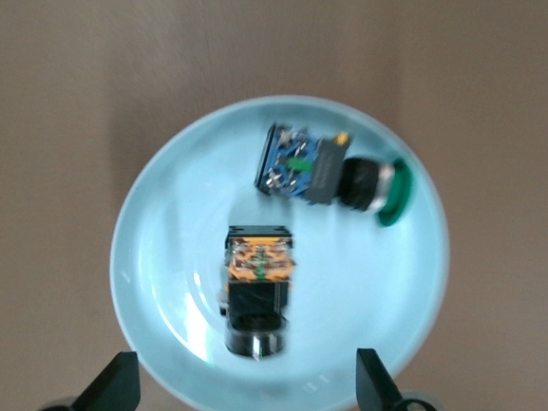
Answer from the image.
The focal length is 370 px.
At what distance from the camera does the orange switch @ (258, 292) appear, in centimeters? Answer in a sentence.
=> It's about 19.3 cm away.
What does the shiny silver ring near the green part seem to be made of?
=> Shiny metal
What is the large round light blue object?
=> It is a plate.
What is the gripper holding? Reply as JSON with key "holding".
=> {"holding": null}
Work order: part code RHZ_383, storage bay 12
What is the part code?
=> The part code is RHZ_383.
